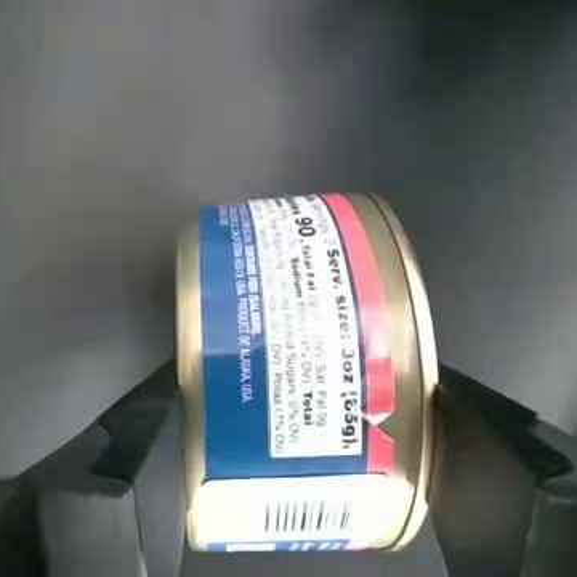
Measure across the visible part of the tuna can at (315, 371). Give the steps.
Physical span ≈ 4.3 cm
Edge pixels: (177, 371), (438, 371)
Span in the image = 438 - 177 = 261 px
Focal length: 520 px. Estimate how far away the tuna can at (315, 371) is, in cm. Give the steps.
Distance from the camera = focal length · physical span / span in the image = 520 · 4.3 / 261 = 8.6 cm
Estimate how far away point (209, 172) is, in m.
0.202
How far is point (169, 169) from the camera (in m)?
0.199
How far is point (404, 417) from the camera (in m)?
0.084
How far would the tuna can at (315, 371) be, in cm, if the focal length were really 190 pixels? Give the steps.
Distance from the camera = focal length · physical span / span in the image = 190 · 4.3 / 261 = 3.1 cm
